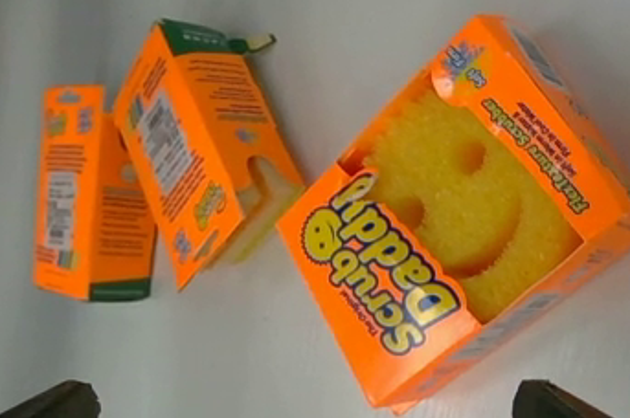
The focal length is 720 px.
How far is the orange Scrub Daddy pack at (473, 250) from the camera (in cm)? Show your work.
Physical span ≈ 10.8 cm
Edges: (377, 118), (526, 322)
Span in the image = √((526 − 377)² + (322 − 118)²) = 253 px
Depth = focal length × physical span / span in the image = 720 × 10.8 / 253 = 30.7 cm
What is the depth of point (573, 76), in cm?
29.6
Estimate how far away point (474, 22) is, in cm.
27.7
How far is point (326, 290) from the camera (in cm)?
32.5
